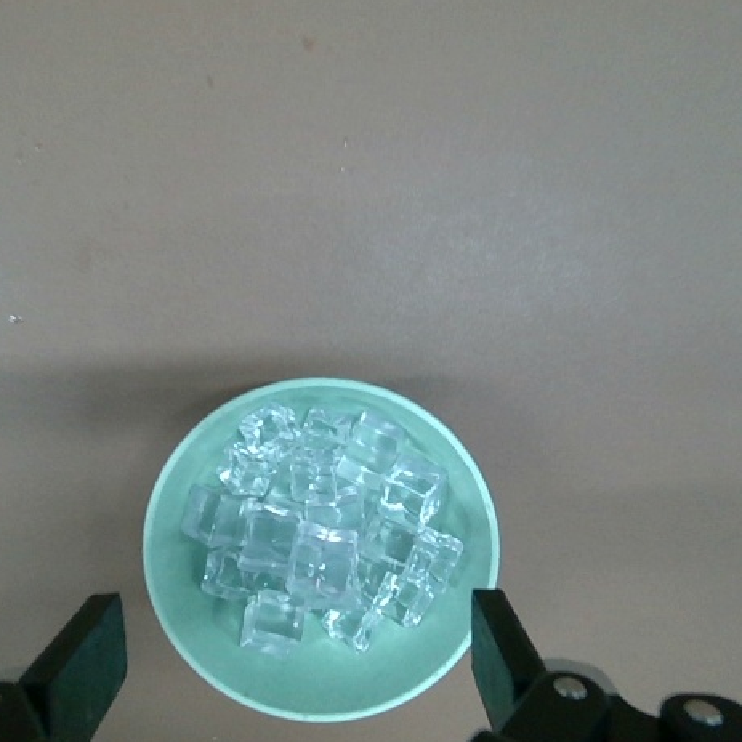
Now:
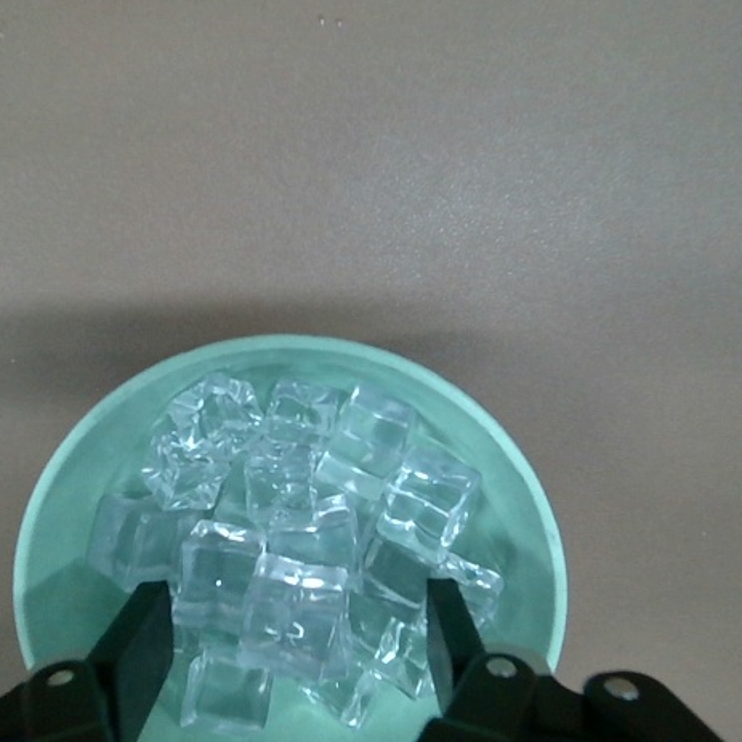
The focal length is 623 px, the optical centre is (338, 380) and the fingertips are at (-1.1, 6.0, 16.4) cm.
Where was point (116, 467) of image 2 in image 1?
[201, 466]
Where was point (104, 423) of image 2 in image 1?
[202, 435]
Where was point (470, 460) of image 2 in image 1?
[440, 463]
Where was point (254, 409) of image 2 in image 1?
[295, 426]
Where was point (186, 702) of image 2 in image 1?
[244, 630]
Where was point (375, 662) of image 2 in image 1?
[376, 603]
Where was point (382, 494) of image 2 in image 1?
[381, 485]
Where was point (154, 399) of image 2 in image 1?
[229, 421]
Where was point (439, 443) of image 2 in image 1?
[420, 451]
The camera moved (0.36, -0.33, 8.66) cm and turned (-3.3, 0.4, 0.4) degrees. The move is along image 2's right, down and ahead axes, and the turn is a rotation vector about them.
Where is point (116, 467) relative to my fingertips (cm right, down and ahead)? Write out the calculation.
In image 1: (201, 466)
Lens distortion: small
With the camera's turn undone = (201, 466) rotated by (3.3, -0.4, -0.4) degrees = (198, 431)
Disparity in x = 198 - 116 = 82 px
Pixels from centre = 198 - 338 = -140 px
Depth = (focal length * move right - pixels from centre * move ahead) / disparity = (623 * 0.36 - (-140) * 8.66) / 82 = (224.28 - (-1212.4)) / 82 = 1436.68 / 82 = 17.5 cm
Right of the camera = (x - centre x) * depth / focal length = (116 - 338) * 17.5 / 623 = -6.2 cm
Down from the camera = (y - centre y) * depth / focal length = (467 - 380) * 17.5 / 623 = 2.4 cm
From the fingertips = (right, down, depth) - fingertips = (-6.2, 2.4, 17.5) - (-1.1, 6.0, 16.4) = (-5.1, -3.6, 1.1) cm
Would the fingertips close on that exact spot? no
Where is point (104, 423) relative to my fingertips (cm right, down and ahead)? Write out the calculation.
In image 1: (202, 435)
Lens distortion: small
With the camera's turn undone = (202, 435) rotated by (3.3, -0.4, -0.4) degrees = (198, 400)
Disparity in x = 198 - 104 = 94 px
Pixels from centre = 198 - 338 = -140 px
Depth = (focal length * move right - pixels from centre * move ahead) / disparity = (623 * 0.36 - (-140) * 8.66) / 94 = (224.28 - (-1212.4)) / 94 = 1436.68 / 94 = 15.3 cm
Right of the camera = (x - centre x) * depth / focal length = (104 - 338) * 15.3 / 623 = -5.7 cm
Down from the camera = (y - centre y) * depth / focal length = (423 - 380) * 15.3 / 623 = 1.1 cm
From the fingertips = (right, down, depth) - fingertips = (-5.7, 1.1, 15.3) - (-1.1, 6.0, 16.4) = (-4.6, -4.9, -1.1) cm
Would the fingertips close on that exact spot? no
